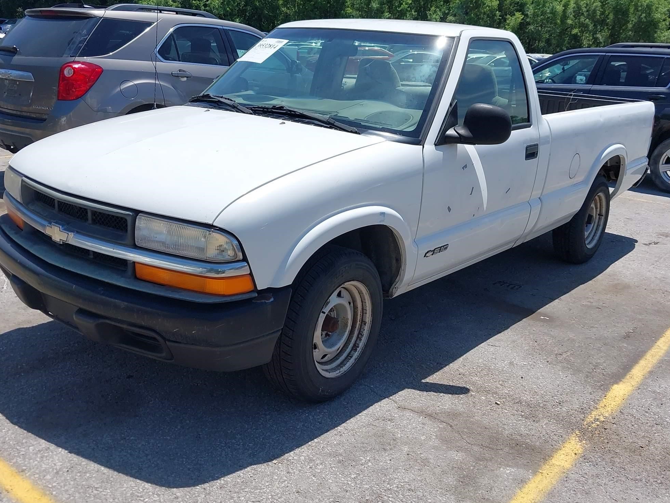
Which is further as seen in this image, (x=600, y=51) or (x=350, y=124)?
(x=600, y=51)

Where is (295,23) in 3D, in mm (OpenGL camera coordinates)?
(-285, 1632, -5174)

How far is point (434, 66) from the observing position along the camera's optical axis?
430 cm

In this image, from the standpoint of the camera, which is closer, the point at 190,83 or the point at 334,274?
the point at 334,274

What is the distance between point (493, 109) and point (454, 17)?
34.8 meters

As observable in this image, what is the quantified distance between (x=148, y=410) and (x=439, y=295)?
2.65m

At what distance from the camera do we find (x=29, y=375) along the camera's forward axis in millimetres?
3843

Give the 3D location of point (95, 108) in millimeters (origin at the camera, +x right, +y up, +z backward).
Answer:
(-2260, 1352, -6820)

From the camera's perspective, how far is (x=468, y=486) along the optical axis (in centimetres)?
323

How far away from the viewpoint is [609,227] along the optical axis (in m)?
8.10

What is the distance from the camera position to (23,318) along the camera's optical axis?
4.55 metres

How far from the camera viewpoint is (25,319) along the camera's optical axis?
4533 millimetres

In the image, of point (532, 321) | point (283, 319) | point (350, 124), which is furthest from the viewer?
point (532, 321)

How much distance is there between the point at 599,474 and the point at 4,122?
241 inches

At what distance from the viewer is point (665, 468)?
3498mm

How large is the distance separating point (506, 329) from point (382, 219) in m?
1.74

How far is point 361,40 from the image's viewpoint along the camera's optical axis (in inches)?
180

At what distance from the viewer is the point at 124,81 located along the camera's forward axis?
7052 mm

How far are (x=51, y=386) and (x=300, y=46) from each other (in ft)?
8.45

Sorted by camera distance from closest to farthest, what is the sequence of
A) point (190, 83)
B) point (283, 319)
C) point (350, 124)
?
point (283, 319) → point (350, 124) → point (190, 83)

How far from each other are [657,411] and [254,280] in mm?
2399

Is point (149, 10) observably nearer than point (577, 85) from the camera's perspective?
Yes

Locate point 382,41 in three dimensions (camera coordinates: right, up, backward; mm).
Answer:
(297, 1307, -4524)
